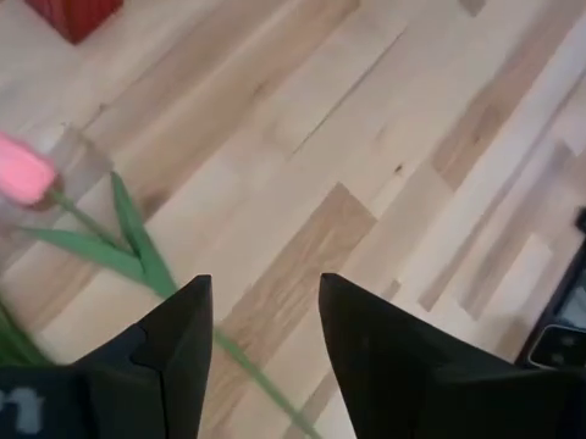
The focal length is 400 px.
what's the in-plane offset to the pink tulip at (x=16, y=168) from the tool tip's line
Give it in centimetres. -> Left: 14.4 cm, then up: 0.5 cm.
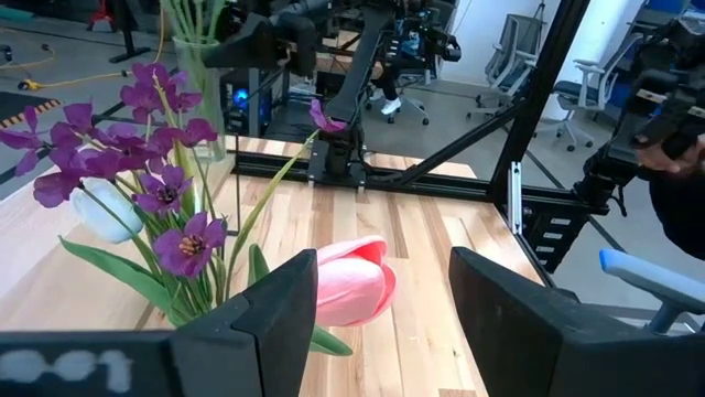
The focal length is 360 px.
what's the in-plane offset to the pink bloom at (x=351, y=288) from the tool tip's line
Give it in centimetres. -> Left: 1.1 cm, then down: 2.4 cm.
